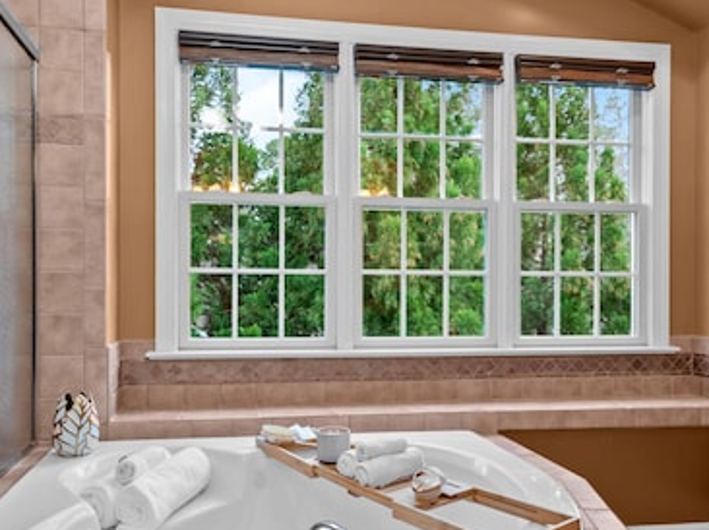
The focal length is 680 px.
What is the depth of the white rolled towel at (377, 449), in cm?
202.7
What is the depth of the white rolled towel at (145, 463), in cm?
197.1
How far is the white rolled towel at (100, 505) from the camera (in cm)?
175.7
